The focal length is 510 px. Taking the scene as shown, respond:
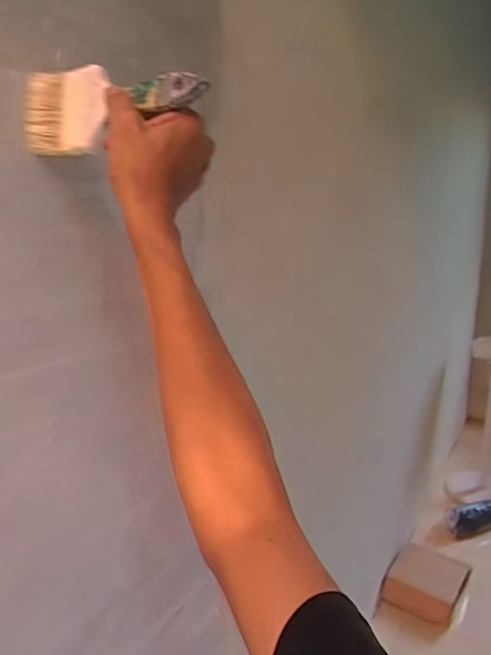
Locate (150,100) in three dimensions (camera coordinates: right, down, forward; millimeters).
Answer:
(-73, -174, 391)

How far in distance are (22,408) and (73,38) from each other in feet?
1.200

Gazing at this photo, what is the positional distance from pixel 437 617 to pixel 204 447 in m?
2.116

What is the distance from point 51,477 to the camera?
0.556 m

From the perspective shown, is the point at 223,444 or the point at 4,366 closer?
the point at 223,444

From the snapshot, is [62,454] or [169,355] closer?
[169,355]

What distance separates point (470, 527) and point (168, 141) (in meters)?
2.572

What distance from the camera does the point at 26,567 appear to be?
0.534m

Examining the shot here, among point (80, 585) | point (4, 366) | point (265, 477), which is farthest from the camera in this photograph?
point (80, 585)

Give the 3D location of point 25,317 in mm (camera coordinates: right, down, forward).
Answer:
(-219, -10, 507)

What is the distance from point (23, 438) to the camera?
0.523m

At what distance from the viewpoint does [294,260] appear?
1114 millimetres

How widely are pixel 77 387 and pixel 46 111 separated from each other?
289mm

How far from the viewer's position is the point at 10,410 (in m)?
0.504

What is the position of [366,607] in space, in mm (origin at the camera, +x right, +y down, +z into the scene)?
(490, 1133, 2059)

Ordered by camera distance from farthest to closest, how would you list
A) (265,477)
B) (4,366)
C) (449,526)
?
1. (449,526)
2. (4,366)
3. (265,477)

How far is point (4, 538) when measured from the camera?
50.7 cm

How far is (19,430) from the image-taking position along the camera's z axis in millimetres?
517

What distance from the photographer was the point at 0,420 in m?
0.497

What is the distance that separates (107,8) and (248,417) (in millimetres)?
437

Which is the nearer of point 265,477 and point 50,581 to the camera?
point 265,477

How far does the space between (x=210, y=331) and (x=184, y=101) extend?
17.3 cm

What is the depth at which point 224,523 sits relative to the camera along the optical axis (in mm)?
337
